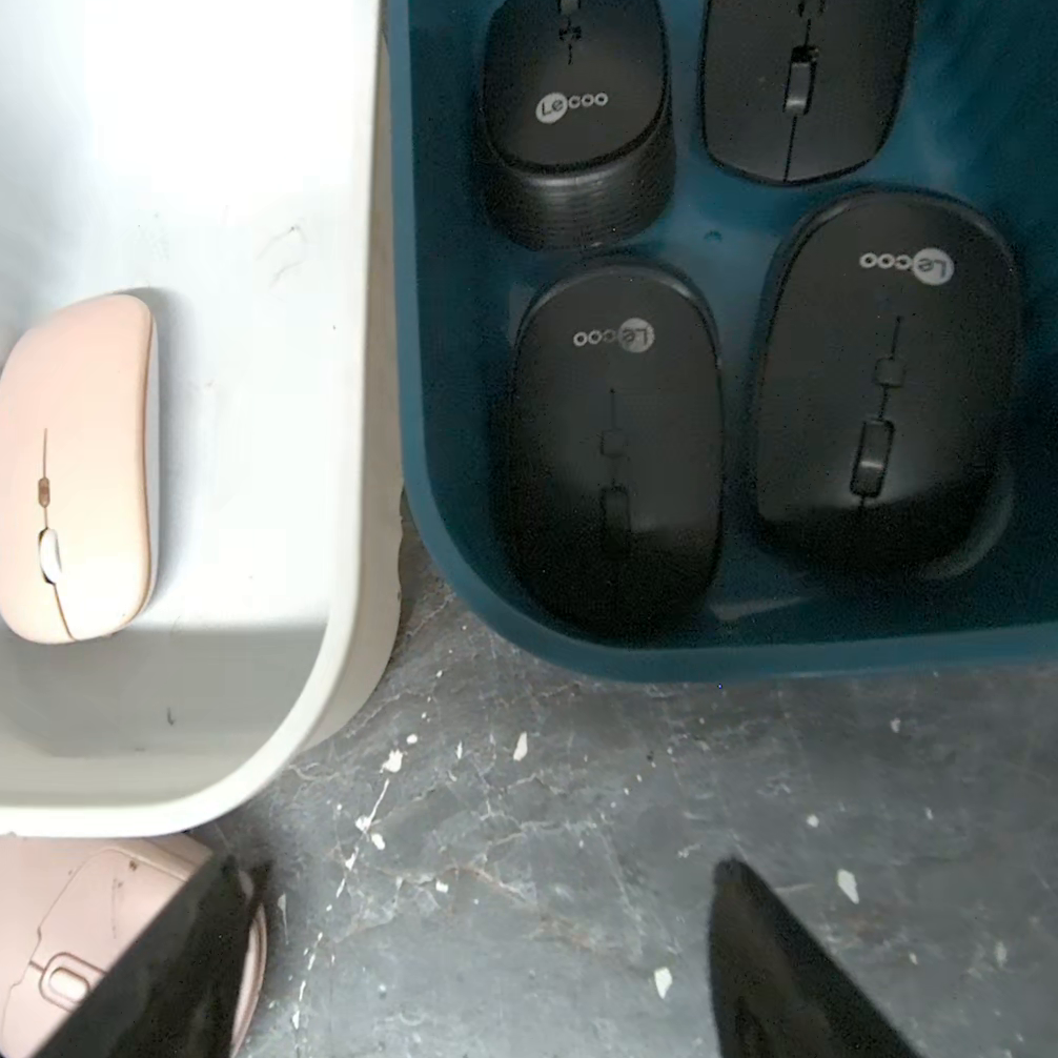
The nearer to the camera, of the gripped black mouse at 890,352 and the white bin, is the gripped black mouse.
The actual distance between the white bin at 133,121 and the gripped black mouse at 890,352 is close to 262 millimetres.
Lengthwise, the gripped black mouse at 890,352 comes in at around 89 millimetres.
